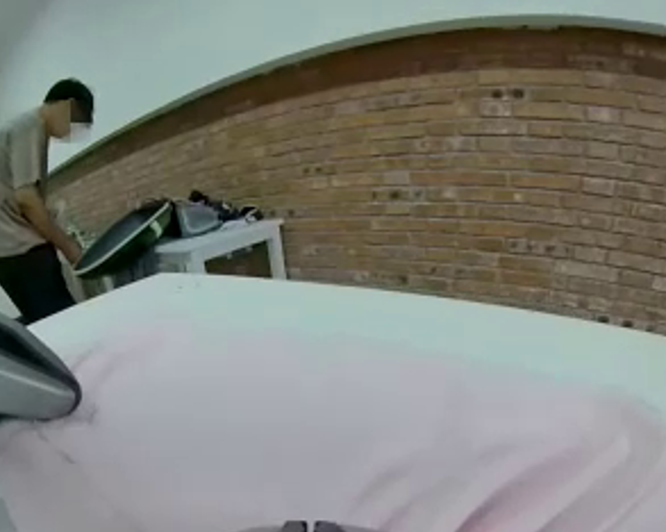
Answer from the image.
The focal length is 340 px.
I want to know how far the brick wall at (528,162) is from the camera.
a. 0.56 meters
b. 1.17 meters
b
what is distance of point (221,187) to the camera
a. 0.28 meters
b. 0.52 meters
c. 0.98 meters
d. 1.85 meters
d
For this image, determine the depth of point (169,201).
a. 0.85 meters
b. 1.32 meters
c. 2.03 meters
d. 0.56 meters
b
Please estimate how far the brick wall at (528,162) lies from point (169,201).
a. 1.34 meters
b. 2.63 meters
a
Check which of point (546,353) and point (196,233) is farther from the camera.
a. point (196,233)
b. point (546,353)
a
When you look at this photo, can you tell me which of the two, point (469,139) or point (76,164), is positioned farther away from the camera that took it?
a. point (469,139)
b. point (76,164)
b
Give the depth of point (423,64) relative to the camera.
a. 1.26 meters
b. 0.83 meters
a
If you measured straight from point (221,187) to point (76,164) with a ruler, what would you get?
a. 0.54 meters
b. 0.97 meters
c. 1.75 meters
c
